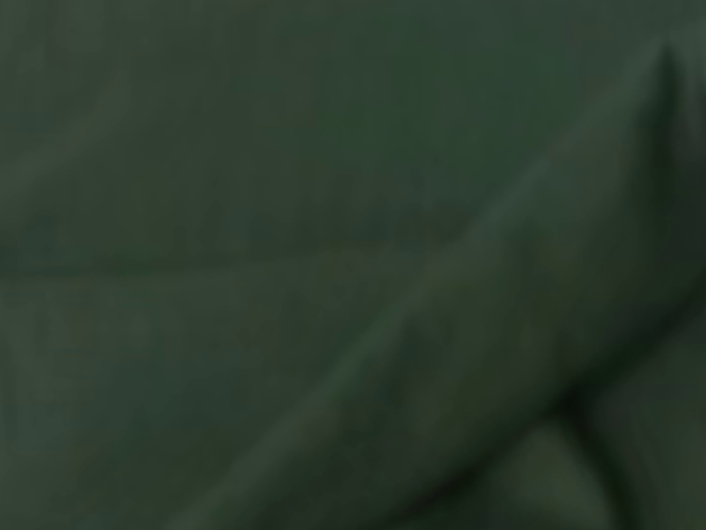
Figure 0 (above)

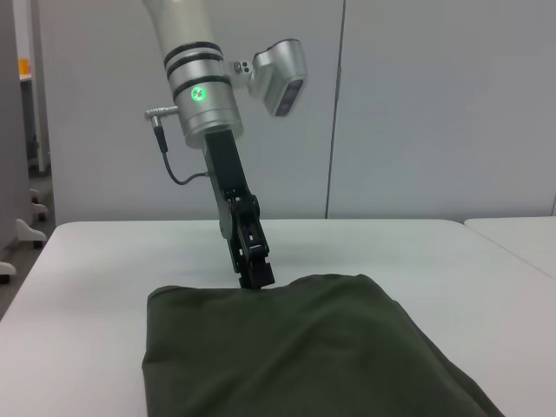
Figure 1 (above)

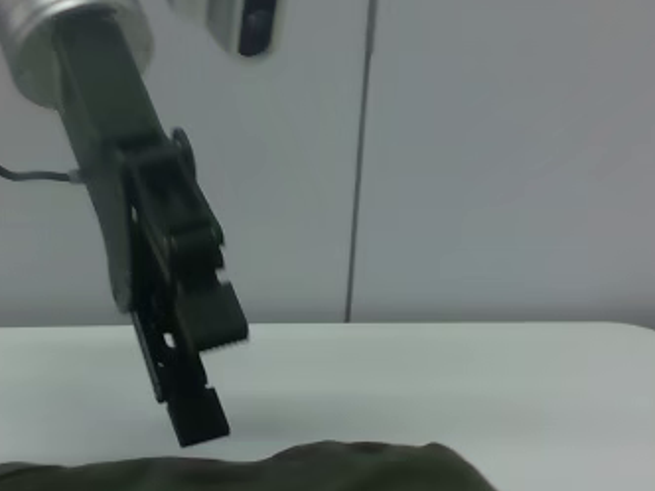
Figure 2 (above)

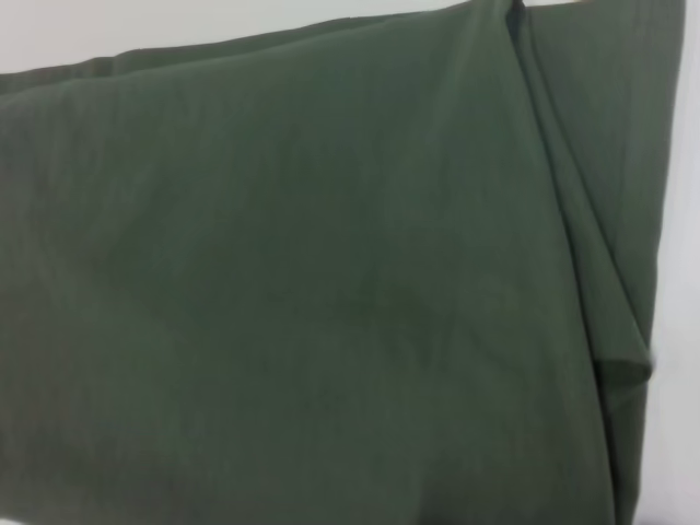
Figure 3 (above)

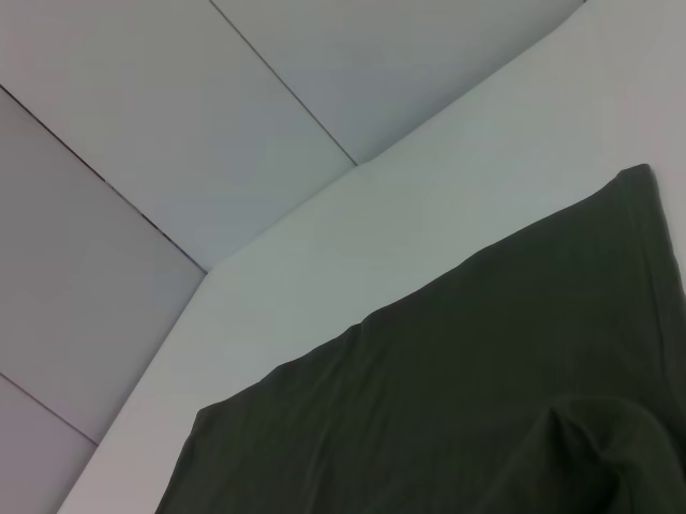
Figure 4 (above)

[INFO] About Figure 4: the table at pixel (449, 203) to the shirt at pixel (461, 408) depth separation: 25.4 centimeters.
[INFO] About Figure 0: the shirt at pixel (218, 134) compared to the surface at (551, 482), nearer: The surface at (551, 482).
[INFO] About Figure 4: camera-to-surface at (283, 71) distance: 94.5 centimeters.
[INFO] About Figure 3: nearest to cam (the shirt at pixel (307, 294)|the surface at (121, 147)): The shirt at pixel (307, 294).
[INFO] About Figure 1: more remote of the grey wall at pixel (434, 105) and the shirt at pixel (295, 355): The grey wall.
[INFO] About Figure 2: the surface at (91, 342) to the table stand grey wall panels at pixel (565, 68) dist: 35.8 centimeters.
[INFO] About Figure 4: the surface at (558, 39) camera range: 80.1 centimeters.
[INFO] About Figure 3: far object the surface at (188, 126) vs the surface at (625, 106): The surface at (188, 126).
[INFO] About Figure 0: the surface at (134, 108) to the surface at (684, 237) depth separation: 10.0 centimeters.
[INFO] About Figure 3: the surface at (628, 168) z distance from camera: 23.3 centimeters.
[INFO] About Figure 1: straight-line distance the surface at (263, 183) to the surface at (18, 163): 207.4 centimeters.
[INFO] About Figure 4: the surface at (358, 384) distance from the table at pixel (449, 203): 23.2 centimeters.
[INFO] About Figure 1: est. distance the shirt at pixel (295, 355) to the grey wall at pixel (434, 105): 52.5 centimeters.
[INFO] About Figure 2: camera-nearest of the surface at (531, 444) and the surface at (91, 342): The surface at (531, 444).
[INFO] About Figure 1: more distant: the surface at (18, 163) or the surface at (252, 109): The surface at (18, 163).
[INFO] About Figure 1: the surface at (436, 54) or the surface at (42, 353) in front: The surface at (42, 353).
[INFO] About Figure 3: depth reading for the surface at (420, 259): 25.4 centimeters.
